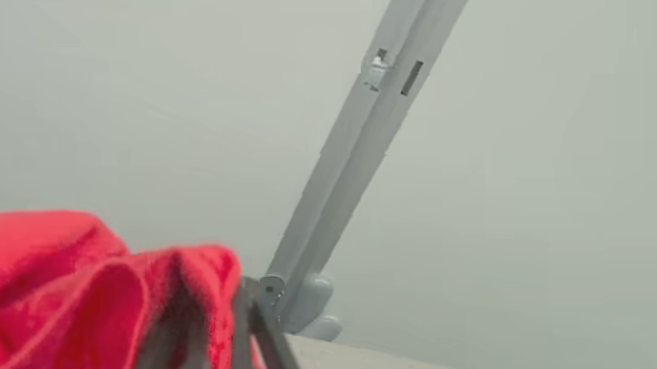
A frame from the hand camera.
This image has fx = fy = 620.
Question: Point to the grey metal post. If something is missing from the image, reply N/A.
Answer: (x=389, y=85)

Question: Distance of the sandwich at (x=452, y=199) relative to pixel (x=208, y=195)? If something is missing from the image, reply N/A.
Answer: N/A

